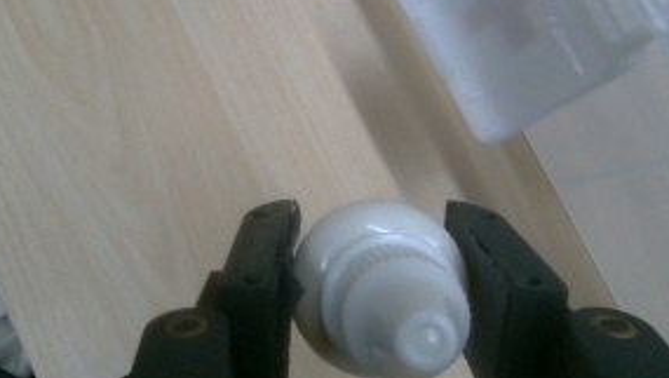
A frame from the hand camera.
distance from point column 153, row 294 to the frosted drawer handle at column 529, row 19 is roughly 15.9 centimetres
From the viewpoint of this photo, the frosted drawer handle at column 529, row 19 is 14.2 centimetres away.
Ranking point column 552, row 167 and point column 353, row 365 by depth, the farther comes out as point column 552, row 167.
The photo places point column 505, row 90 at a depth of 14.9 centimetres.
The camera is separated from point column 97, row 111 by 20.1 centimetres.
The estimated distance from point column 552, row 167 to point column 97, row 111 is 18.5 centimetres.
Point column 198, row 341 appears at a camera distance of 6.5 centimetres.
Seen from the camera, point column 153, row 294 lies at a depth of 19.4 centimetres.
